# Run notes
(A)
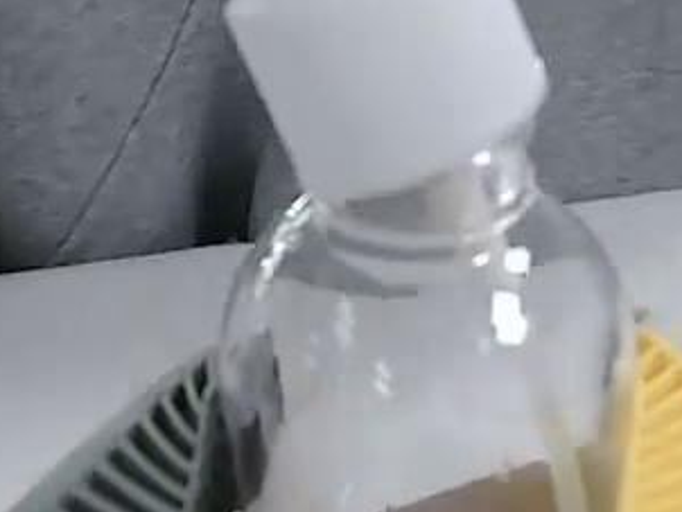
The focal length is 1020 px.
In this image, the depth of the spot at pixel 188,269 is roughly 15.9 inches.
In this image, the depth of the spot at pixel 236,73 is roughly 15.5 inches.
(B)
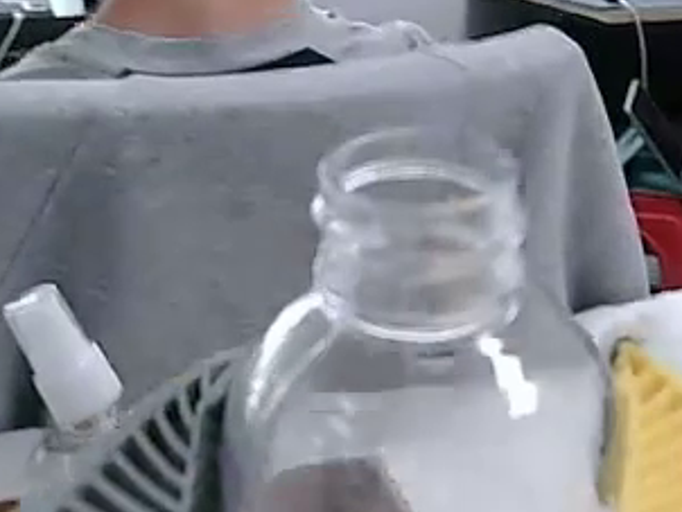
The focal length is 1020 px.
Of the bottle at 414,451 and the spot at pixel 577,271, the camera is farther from the spot at pixel 577,271.
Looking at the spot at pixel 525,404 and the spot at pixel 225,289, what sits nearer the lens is the spot at pixel 525,404.
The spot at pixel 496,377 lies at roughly 4.1 inches from the camera.
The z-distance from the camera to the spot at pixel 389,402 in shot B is 4.1 inches.
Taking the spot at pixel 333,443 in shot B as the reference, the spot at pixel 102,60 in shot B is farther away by 19.5 inches.
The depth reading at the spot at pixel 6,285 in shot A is 15.9 inches.
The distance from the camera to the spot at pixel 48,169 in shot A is 15.9 inches.
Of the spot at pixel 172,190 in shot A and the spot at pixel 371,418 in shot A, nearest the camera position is the spot at pixel 371,418 in shot A.
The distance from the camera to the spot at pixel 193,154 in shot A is 16.2 inches.
